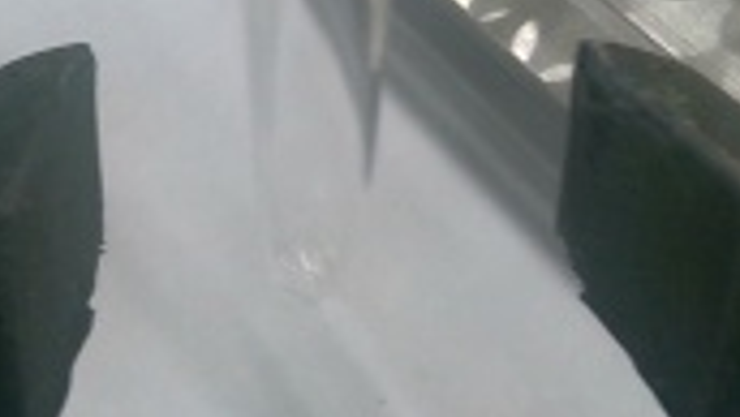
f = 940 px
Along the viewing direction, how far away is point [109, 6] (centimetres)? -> About 21 centimetres
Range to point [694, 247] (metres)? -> About 0.08 metres
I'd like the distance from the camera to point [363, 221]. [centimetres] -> About 18 centimetres
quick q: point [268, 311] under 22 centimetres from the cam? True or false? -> True
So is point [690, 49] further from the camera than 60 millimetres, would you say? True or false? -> True
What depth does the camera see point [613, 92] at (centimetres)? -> About 9 centimetres
